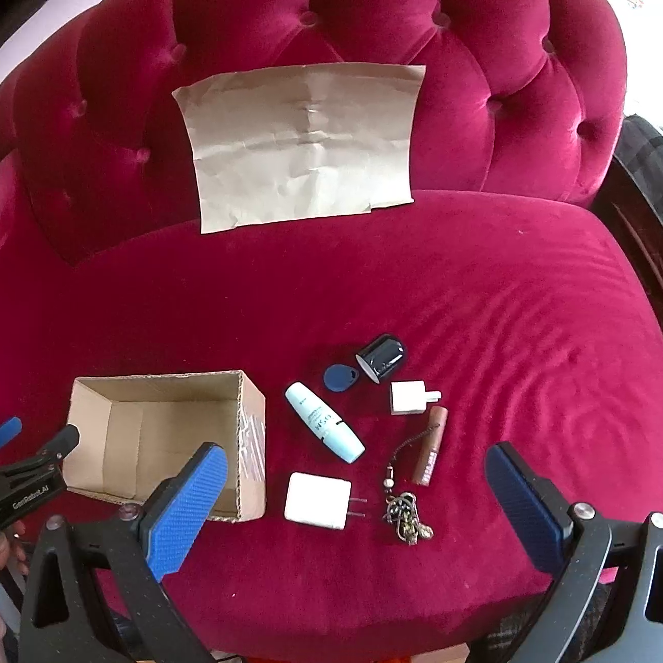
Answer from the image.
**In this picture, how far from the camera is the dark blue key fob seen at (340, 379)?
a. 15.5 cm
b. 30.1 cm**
b

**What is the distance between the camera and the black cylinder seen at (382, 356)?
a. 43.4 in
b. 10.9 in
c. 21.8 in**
b

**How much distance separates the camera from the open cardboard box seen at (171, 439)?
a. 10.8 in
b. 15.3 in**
a

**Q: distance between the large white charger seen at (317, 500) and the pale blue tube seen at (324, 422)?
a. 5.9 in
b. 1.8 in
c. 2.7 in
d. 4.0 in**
c

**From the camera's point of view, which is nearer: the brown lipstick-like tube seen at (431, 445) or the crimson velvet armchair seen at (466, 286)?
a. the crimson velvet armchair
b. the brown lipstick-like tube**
b

